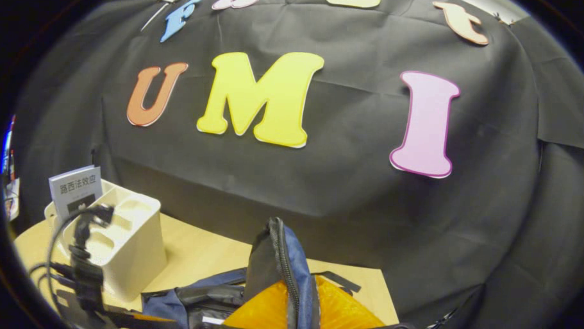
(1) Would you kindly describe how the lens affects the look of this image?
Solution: The image has a wide-angle, fisheye look with curved distortion and dark corners.
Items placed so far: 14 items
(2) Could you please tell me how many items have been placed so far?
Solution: 14 items
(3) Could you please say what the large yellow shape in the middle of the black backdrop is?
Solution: A letter M
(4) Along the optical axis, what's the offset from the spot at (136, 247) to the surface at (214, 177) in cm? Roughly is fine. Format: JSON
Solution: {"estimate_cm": 29}
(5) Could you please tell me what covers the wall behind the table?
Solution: Black cloth or sheeting
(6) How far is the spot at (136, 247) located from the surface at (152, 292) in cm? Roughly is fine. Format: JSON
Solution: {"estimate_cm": 13}
